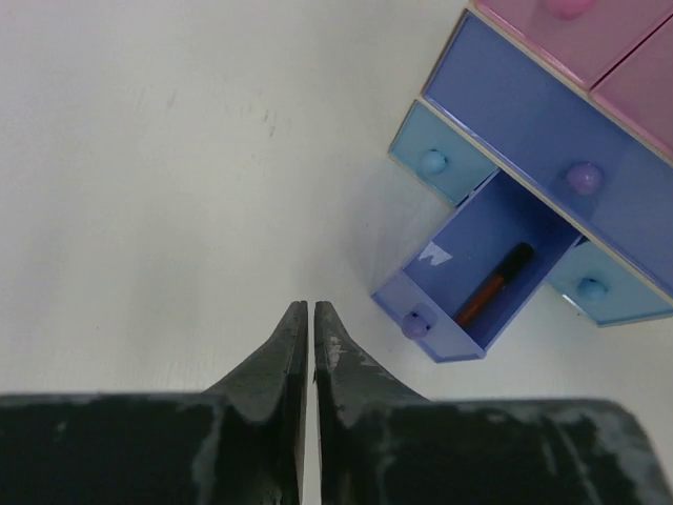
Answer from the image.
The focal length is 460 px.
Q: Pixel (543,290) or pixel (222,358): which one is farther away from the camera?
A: pixel (543,290)
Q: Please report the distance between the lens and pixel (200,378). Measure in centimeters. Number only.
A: 31.5
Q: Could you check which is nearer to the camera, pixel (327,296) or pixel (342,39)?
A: pixel (327,296)
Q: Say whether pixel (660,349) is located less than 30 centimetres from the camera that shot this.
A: No
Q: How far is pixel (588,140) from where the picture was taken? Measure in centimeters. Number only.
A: 25.8
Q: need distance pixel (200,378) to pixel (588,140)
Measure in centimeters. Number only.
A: 28.6
